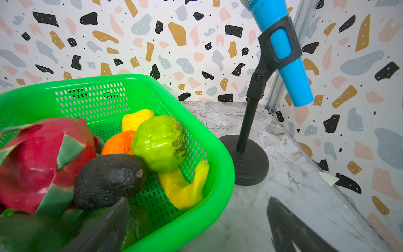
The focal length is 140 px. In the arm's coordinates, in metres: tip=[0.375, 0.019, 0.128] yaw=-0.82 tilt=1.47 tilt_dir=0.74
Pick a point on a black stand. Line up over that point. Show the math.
Black stand: at (248, 161)
Going straight down, the gripper lands at: (195, 221)
Error right in the picture ≈ 0.100 m
Error up in the picture ≈ 0.131 m
Picture right, in the arm's axes = (cos(yaw), sin(yaw)) = (cos(-0.82), sin(-0.82)) = (0.682, -0.731)
Picture up, in the arm's axes = (-sin(yaw), cos(yaw)) = (0.731, 0.682)
Move = error right × picture right + error up × picture up = 0.100 × (0.682, -0.731) + 0.131 × (0.731, 0.682) = (0.164, 0.016) m
Target = tip + move = (0.375, 0.019) + (0.164, 0.016) = (0.539, 0.035) m
Distance to move = √(0.164² + 0.016²) = 0.165 m
Lined up already (within 0.02 m)? 0.165 ≥ 0.02, so no
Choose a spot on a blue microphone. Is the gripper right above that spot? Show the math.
Blue microphone: at (283, 50)
Going straight down, the gripper lands at: (195, 221)
Error right in the picture ≈ 0.096 m
Error up in the picture ≈ 0.126 m
Picture right, in the arm's axes = (cos(yaw), sin(yaw)) = (cos(-0.82), sin(-0.82)) = (0.682, -0.731)
Picture up, in the arm's axes = (-sin(yaw), cos(yaw)) = (0.731, 0.682)
Move = error right × picture right + error up × picture up = 0.096 × (0.682, -0.731) + 0.126 × (0.731, 0.682) = (0.158, 0.016) m
Target = tip + move = (0.375, 0.019) + (0.158, 0.016) = (0.533, 0.035) m
Distance to move = √(0.158² + 0.016²) = 0.159 m
Lined up (within 0.02 m)? 0.159 ≥ 0.02, so no
